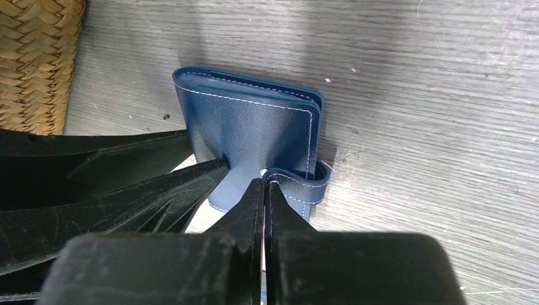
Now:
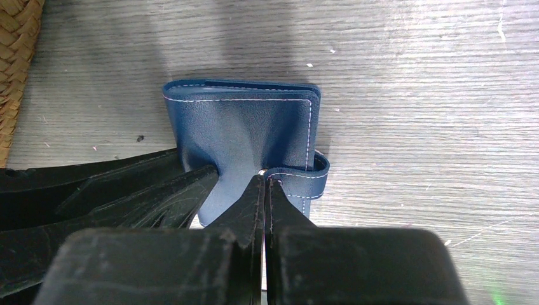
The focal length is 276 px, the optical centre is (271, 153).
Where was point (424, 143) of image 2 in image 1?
[447, 185]
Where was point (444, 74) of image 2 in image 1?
[484, 117]
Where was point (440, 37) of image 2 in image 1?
[486, 75]
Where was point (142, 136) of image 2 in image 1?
[168, 115]
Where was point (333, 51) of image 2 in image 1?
[354, 70]
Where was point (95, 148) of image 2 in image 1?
[130, 117]
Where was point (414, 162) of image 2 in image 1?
[433, 201]
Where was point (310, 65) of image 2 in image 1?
[328, 80]
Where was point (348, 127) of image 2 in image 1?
[363, 150]
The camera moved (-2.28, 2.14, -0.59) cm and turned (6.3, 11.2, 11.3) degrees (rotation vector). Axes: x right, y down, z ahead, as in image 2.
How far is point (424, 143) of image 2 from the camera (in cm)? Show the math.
Same point in image 1: (447, 185)
Lens distortion: small
Without the rotation = (447, 185) rotated by (-6.3, -11.2, -11.3) degrees = (386, 184)
Parallax in y = 184 - 143 = 41 px
Pixels from centre = 184 - 153 = 31 px
Depth = (focal length × move down - pixels from centre × move ahead) / parallax = (276 × 2.14 - 31 × (-0.59)) / 41 = (590.64 - (-18.29)) / 41 = 608.93 / 41 = 14.9 cm
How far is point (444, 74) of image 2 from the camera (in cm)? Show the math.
Same point in image 1: (484, 117)
Lens distortion: small
Without the rotation = (484, 117) rotated by (-6.3, -11.2, -11.3) degrees = (400, 119)
Parallax in y = 119 - 74 = 45 px
Pixels from centre = 119 - 153 = -34 px
Depth = (focal length × move down - pixels from centre × move ahead) / parallax = (276 × 2.14 - (-34) × (-0.59)) / 45 = (590.64 - 20.06) / 45 = 570.58 / 45 = 12.7 cm
